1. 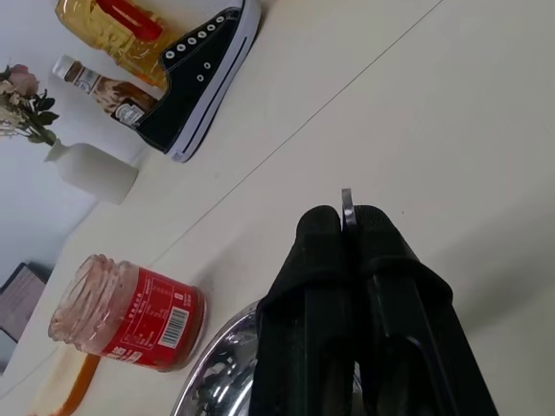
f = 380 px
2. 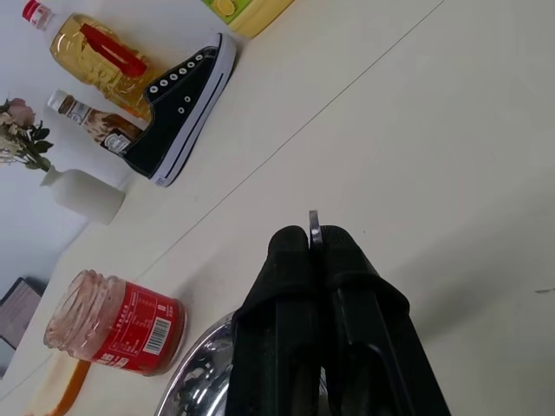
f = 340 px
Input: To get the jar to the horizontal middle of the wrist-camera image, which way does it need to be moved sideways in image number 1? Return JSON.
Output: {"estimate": "right"}
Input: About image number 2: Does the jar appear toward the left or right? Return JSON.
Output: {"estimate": "left"}
